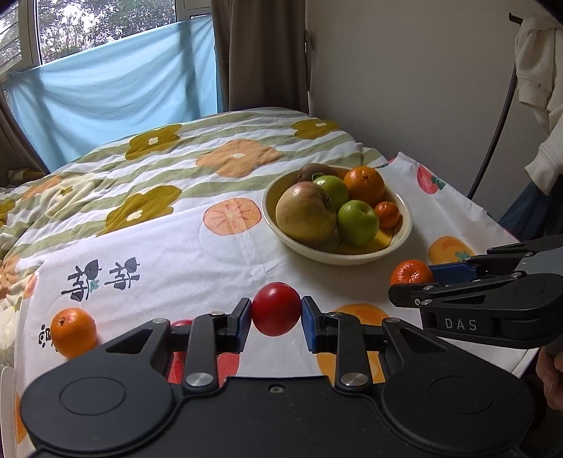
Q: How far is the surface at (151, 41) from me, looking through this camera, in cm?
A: ~100.0cm.
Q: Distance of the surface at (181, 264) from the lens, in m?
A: ~0.307m.
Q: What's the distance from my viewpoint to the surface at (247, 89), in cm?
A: ~130.0cm.
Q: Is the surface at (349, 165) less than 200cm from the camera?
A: Yes.
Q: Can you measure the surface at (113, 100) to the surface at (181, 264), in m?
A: ~1.427m.
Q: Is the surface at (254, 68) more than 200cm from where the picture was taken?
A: No.
